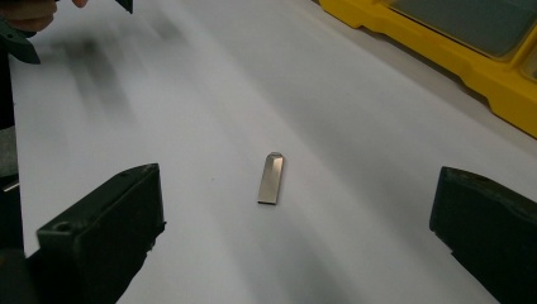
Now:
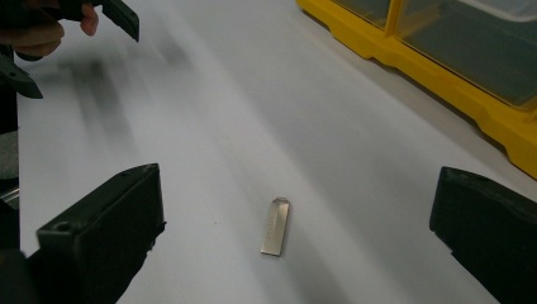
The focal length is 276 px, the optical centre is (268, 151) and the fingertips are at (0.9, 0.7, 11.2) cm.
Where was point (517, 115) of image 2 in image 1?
[498, 66]
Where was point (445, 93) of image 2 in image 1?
[430, 52]
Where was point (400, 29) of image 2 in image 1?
out of view
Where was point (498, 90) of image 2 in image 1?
[479, 44]
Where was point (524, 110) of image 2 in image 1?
[504, 61]
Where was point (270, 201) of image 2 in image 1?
[265, 157]
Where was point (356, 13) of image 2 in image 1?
out of view
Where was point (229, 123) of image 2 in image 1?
[224, 91]
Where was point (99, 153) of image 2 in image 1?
[98, 125]
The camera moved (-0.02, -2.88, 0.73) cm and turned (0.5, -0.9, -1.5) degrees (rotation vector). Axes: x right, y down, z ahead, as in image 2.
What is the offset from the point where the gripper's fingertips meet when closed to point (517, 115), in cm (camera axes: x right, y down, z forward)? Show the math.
In image 1: (498, 66)
Lens distortion: small
With the camera's turn undone = (498, 66) rotated by (-0.5, 0.9, 1.5) degrees = (507, 74)
Parallax in y = 74 - 115 = -41 px
Pixels from centre = 74 - 151 = -77 px
Depth = (focal length * move down - pixels from centre * move ahead) / parallax = (276 * (-2.88) - (-77) * 0.73) / (-41) = (-794.88 - (-56.21)) / (-41) = -738.67 / (-41) = 18.0 cm
Right of the camera ~ 16.4 cm
Down from the camera ~ -2.4 cm
From the fingertips = (right, down, depth) - fingertips = (16.4, -2.4, 18.0) - (0.9, 0.7, 11.2) = (15.5, -3.1, 6.8) cm
If I closed now, would that point be between the fingertips? no
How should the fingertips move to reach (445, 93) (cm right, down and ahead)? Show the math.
In image 1: (430, 52)
Lens distortion: small
With the camera's turn undone = (430, 52) rotated by (-0.5, 0.9, 1.5) degrees = (438, 58)
Parallax in y = 58 - 93 = -35 px
Pixels from centre = 58 - 151 = -93 px
Depth = (focal length * move down - pixels from centre * move ahead) / parallax = (276 * (-2.88) - (-93) * 0.73) / (-35) = (-794.88 - (-67.89)) / (-35) = -726.99 / (-35) = 20.8 cm
Right of the camera ~ 13.5 cm
Down from the camera ~ -4.5 cm
From the fingertips = (right, down, depth) - fingertips = (13.5, -4.5, 20.8) - (0.9, 0.7, 11.2) = (12.6, -5.2, 9.6) cm
If I closed now, would that point be between the fingertips? no
